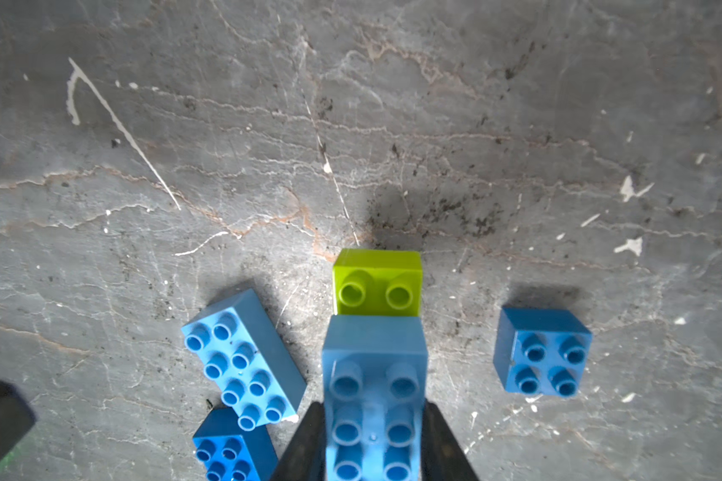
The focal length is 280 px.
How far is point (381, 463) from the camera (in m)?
0.089
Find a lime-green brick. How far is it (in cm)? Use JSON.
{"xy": [377, 278], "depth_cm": 9.8}
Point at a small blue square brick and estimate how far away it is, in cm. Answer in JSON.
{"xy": [543, 339], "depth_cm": 12.3}
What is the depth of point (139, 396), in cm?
18.0
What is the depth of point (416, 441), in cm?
8.8
